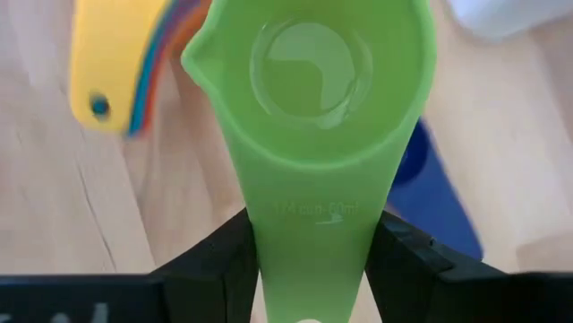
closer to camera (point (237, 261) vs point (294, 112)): point (237, 261)
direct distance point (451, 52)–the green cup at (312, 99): 16.7 cm
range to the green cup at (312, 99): 9.6 cm
